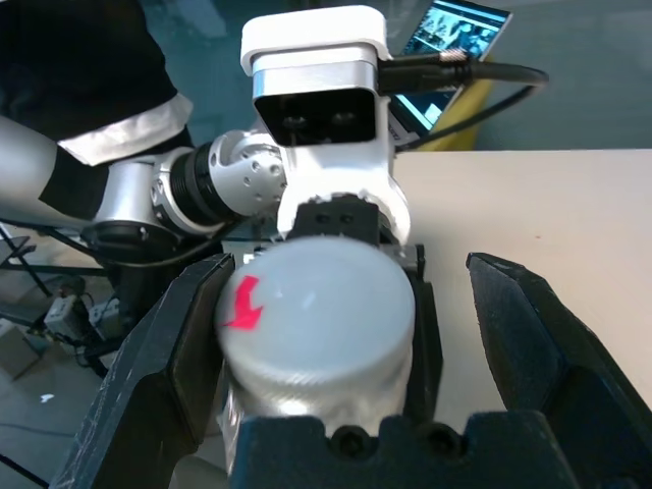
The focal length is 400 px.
What's the extra depth of the red arrow @ (242,304) beyond point (111,411) in millimetres? Reply in plain English. Answer: The difference in camera distance, the red arrow @ (242,304) minus point (111,411), is 37 millimeters.
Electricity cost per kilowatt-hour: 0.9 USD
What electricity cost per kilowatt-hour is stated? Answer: The stated electricity cost is 0.9 USD per kilowatt-hour.
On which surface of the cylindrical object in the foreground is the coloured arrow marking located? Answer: On its pale top surface.
How far is point (576,432) from me, looking through this camera in millimetres? Reply in plain English. Answer: Looking through the camera, point (576,432) is about 76 millimeters away.
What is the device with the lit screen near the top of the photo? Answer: It appears to be a laptop computer.
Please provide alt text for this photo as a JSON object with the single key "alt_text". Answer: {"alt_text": "View from a gripper camera showing black jaws around a cylindrical object, with a white and silver robotic arm and a pale tabletop behind it."}
